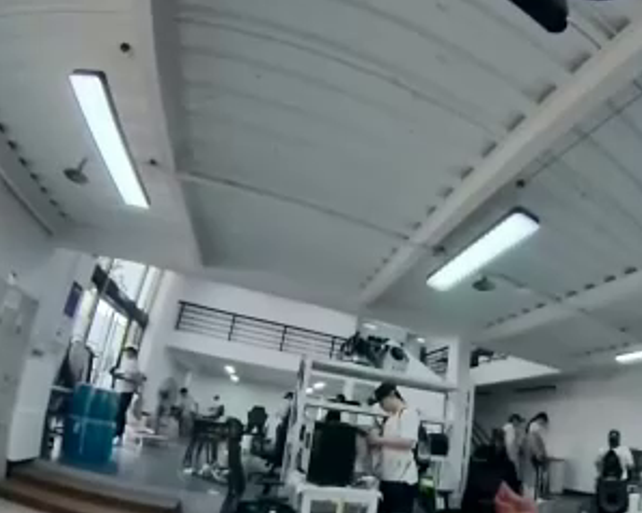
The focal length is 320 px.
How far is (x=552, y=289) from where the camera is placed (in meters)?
2.85

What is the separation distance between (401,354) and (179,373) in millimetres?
4006

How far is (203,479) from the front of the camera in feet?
11.11

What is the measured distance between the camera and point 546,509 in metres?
3.07

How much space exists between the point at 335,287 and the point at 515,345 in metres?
2.71

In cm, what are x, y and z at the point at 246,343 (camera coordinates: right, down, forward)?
(-125.0, 137.3, 528.2)

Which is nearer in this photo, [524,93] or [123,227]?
[524,93]

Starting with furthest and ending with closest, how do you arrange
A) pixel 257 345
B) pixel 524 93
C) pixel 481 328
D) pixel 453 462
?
1. pixel 257 345
2. pixel 481 328
3. pixel 453 462
4. pixel 524 93

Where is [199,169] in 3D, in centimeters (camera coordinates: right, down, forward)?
(-90.8, -67.0, 254.7)

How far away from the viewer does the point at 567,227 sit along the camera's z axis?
2.08m

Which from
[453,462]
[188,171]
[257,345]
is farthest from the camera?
[257,345]

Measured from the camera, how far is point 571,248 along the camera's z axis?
2.25 metres

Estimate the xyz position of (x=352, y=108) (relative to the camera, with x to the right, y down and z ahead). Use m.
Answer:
(0.148, -0.829, 1.856)

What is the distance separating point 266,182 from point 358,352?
1.94m

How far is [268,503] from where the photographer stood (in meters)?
1.95

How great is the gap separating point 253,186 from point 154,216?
1.25 meters

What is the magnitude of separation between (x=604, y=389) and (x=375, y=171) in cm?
540.6

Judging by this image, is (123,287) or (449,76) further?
(123,287)

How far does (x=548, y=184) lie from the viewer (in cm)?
183.6

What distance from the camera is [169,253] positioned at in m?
3.64

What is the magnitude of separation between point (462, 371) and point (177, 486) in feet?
12.20

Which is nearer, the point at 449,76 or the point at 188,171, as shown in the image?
the point at 449,76

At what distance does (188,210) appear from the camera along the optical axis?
277.5cm
